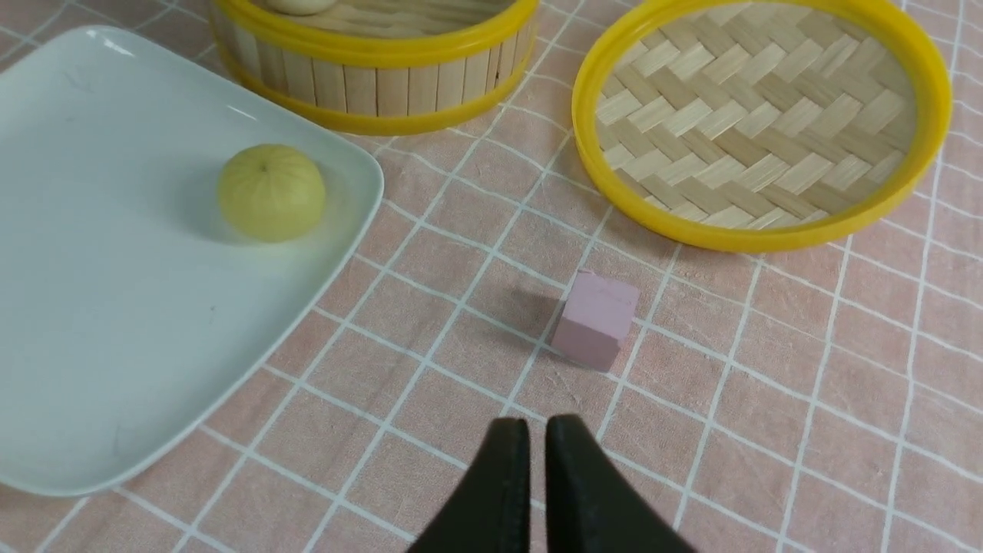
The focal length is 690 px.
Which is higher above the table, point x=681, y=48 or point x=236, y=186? point x=236, y=186
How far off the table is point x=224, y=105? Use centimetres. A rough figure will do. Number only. 2
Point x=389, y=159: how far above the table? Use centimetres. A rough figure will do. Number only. 0
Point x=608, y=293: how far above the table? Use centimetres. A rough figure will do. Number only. 4
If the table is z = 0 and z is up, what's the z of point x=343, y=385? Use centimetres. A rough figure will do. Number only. 0
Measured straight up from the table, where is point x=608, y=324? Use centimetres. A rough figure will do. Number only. 4
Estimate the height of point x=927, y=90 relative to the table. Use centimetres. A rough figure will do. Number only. 8
